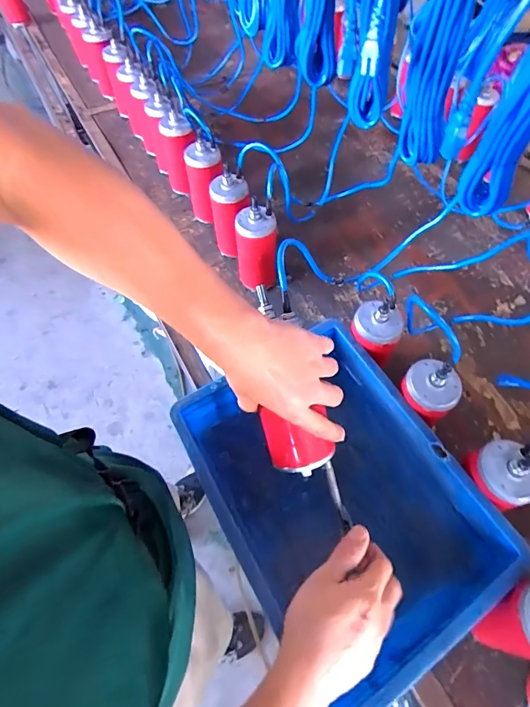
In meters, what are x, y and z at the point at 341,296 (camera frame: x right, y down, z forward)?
(0.166, -0.127, 0.821)

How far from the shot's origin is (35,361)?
1.605 metres

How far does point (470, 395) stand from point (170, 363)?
123.1cm

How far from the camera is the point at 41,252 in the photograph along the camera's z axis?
1896mm

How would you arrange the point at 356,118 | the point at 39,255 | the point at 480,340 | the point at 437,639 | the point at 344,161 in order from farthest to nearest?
the point at 39,255 → the point at 344,161 → the point at 480,340 → the point at 356,118 → the point at 437,639

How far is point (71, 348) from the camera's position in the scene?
1.646 meters

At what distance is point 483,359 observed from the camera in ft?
2.447

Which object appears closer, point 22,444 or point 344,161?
point 22,444

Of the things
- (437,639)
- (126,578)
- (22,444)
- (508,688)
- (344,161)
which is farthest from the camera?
(344,161)

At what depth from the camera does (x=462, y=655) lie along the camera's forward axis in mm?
544

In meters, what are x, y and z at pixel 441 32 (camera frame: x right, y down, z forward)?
(0.200, -0.364, 0.402)

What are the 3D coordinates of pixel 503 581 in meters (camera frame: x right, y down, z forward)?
(0.277, 0.258, 0.460)

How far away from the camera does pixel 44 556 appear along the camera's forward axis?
11.08 inches

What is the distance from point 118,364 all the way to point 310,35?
52.58 inches

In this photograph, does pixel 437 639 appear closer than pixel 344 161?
Yes

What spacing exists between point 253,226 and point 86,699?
61.8cm

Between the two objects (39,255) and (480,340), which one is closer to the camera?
(480,340)

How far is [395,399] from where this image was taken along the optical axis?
1.870 ft

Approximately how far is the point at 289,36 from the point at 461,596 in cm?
88.4

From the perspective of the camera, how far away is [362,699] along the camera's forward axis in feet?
1.386

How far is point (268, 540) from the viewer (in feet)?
1.791

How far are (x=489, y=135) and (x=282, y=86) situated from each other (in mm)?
978

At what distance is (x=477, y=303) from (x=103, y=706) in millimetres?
834
